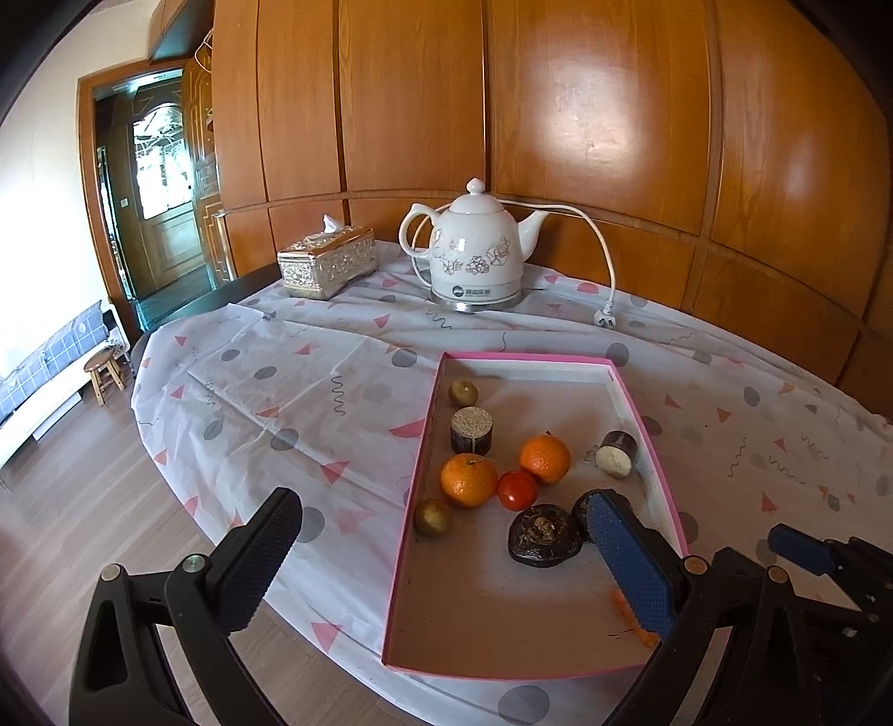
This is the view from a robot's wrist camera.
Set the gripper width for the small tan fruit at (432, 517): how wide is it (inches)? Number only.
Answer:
1.0
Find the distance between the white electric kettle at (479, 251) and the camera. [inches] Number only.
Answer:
17.9
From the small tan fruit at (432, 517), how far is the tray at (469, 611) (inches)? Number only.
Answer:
2.6
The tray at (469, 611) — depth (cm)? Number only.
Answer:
18.0
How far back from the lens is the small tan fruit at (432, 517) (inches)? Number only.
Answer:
8.4
